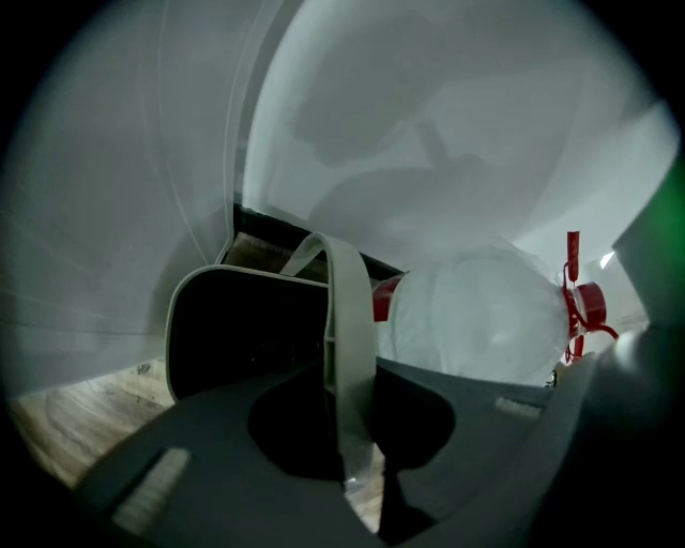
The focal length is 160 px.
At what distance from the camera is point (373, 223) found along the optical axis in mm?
304

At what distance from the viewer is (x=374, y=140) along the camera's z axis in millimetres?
165

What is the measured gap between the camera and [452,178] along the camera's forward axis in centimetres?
19.1

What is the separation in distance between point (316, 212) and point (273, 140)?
0.472ft

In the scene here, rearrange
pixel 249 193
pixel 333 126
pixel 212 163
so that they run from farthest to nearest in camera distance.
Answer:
pixel 249 193
pixel 333 126
pixel 212 163

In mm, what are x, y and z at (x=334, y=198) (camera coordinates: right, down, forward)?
(-17, -131, 258)

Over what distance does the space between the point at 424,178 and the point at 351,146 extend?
11.4 centimetres

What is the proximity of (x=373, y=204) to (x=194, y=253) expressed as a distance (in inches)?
11.34

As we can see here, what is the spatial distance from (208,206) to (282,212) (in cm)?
14.8

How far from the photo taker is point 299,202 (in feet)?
0.888

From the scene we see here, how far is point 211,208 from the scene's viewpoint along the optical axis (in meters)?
0.170

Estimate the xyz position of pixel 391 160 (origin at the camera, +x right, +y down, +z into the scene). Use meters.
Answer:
(0.063, -0.156, 0.186)

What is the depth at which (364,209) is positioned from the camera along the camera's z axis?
0.901 feet

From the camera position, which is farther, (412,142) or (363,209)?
(363,209)

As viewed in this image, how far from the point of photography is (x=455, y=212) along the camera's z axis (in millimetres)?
247

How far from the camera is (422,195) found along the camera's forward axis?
23.0cm

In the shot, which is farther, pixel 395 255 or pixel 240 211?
pixel 395 255

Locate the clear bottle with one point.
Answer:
[482, 315]
